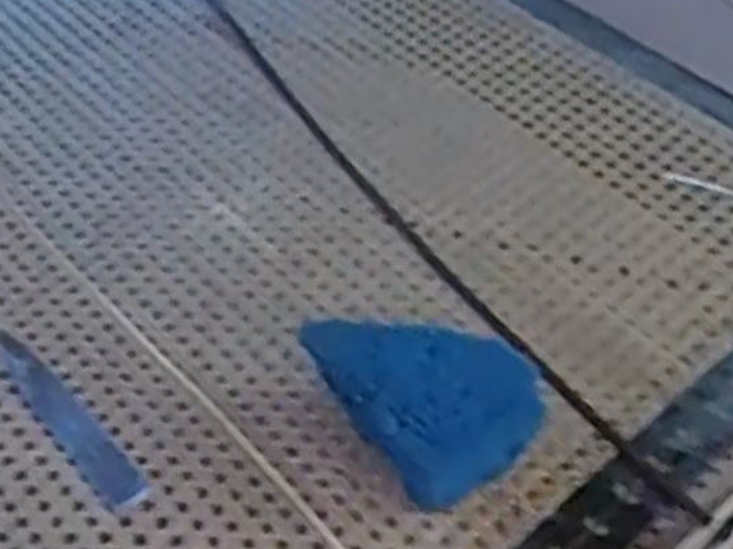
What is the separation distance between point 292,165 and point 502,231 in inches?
5.72

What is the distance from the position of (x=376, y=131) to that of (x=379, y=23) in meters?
0.130

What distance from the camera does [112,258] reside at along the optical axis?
65.9 centimetres

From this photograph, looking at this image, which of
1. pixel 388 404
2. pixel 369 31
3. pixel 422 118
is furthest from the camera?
pixel 369 31

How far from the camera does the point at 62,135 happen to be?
72.9 centimetres

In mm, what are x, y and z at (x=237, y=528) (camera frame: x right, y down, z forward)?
(-66, 130, 547)

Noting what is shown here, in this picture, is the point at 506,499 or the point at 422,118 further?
the point at 422,118

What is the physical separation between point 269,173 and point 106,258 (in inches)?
4.76

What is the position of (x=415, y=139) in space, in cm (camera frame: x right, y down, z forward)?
(3.3, -9.1, 72.6)

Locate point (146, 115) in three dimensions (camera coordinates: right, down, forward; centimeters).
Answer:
(-15.2, -11.0, 73.9)

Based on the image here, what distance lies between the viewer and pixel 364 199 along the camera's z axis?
690 millimetres

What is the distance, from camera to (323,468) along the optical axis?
566 millimetres

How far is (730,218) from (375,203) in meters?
0.221

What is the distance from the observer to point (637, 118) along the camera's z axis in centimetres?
73.6

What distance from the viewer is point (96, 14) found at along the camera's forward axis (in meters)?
0.832

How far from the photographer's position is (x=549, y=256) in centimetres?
65.8

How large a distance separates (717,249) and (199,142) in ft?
1.115

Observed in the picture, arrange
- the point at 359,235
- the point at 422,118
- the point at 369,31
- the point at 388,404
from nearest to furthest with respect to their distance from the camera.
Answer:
the point at 388,404
the point at 359,235
the point at 422,118
the point at 369,31

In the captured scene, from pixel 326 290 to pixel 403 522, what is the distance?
15.9 centimetres

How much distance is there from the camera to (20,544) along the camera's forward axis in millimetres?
545

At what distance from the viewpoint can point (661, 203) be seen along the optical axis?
2.239 ft

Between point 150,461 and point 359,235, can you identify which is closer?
point 150,461

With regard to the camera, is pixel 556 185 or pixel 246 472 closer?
pixel 246 472
